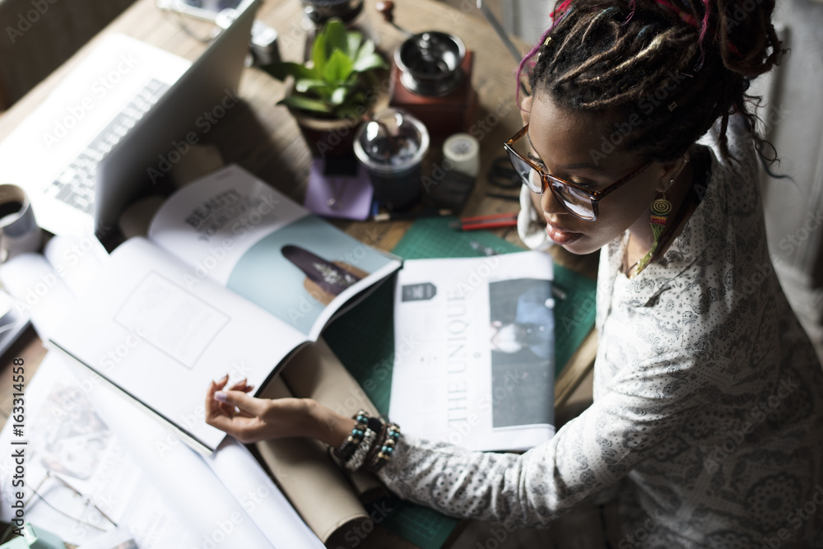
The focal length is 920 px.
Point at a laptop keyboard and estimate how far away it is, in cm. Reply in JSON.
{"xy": [98, 151], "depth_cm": 121.8}
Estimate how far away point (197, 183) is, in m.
1.172
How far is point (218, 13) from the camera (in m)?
1.372
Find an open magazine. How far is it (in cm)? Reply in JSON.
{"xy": [216, 296], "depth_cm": 105.5}
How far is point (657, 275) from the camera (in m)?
0.933
